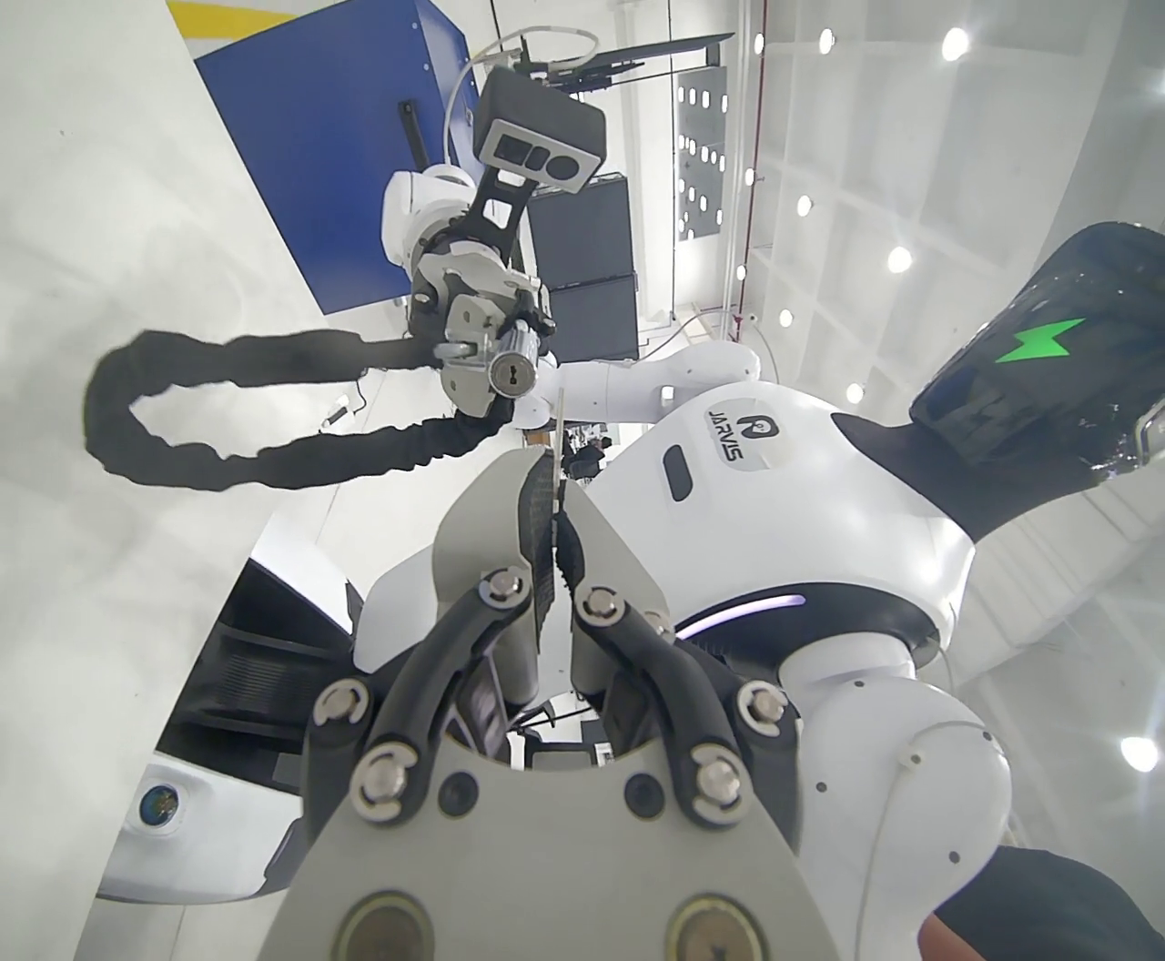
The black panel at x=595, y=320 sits 395.7 centimetres from the camera.
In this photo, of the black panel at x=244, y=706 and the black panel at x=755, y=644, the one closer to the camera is the black panel at x=755, y=644.
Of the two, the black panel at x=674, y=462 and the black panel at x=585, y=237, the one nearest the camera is the black panel at x=674, y=462.
